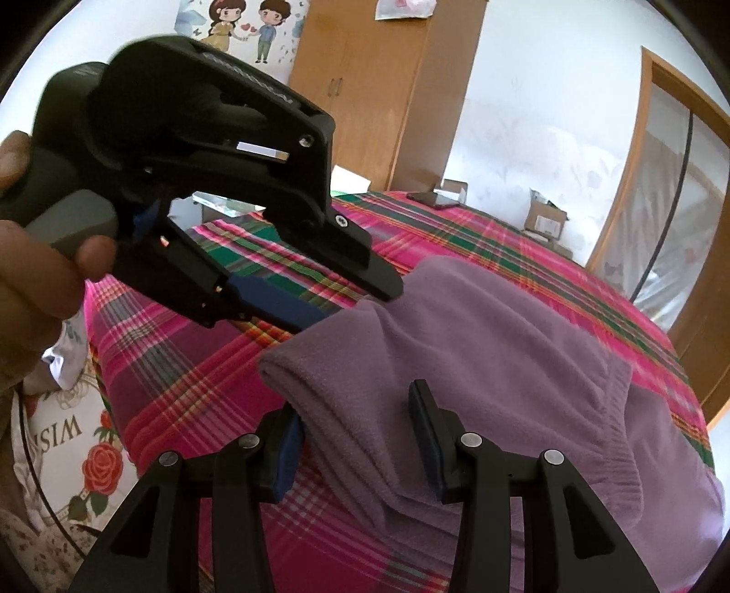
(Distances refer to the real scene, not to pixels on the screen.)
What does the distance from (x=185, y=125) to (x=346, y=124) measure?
4.238 ft

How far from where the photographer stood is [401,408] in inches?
4.57

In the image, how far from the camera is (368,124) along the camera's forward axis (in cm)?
101.2

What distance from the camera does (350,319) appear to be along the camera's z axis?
13.1 centimetres

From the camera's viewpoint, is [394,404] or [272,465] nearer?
[272,465]

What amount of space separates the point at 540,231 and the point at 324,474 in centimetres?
139.9

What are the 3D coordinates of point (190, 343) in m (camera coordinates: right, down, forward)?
(-0.104, 0.018, 0.146)

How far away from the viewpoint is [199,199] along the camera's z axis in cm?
72.8

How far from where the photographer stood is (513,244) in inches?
18.08

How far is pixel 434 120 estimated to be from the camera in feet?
3.493

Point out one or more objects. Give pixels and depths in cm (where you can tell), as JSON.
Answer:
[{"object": "wooden wardrobe", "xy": [378, 92], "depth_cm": 91.3}, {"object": "cartoon couple poster", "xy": [246, 26]}, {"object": "folded purple fleece garment", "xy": [479, 346], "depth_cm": 15.5}, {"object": "phone", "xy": [432, 199], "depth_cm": 55.0}, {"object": "plaid bedspread", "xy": [456, 236], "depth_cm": 39.8}, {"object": "rose-printed fabric", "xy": [78, 437]}]

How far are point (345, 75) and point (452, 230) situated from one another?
1.122m

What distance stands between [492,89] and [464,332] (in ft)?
5.364

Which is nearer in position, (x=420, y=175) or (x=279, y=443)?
(x=279, y=443)

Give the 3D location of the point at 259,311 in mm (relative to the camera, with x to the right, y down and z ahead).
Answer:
(-49, -1, 126)

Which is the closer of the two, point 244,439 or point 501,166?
point 244,439

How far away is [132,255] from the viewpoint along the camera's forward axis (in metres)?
0.089

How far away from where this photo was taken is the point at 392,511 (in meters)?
0.091
